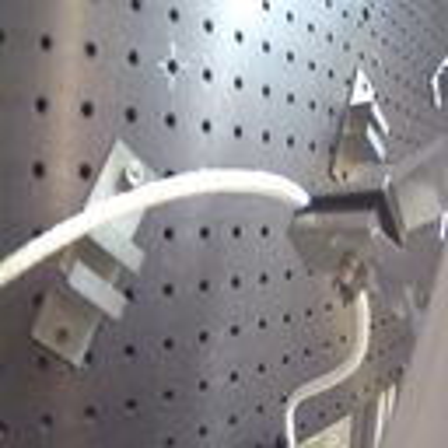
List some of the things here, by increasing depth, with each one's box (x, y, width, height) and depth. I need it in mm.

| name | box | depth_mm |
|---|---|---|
| metal bracket | [32, 140, 126, 228] | 151 |
| metal bracket | [329, 70, 59, 112] | 292 |

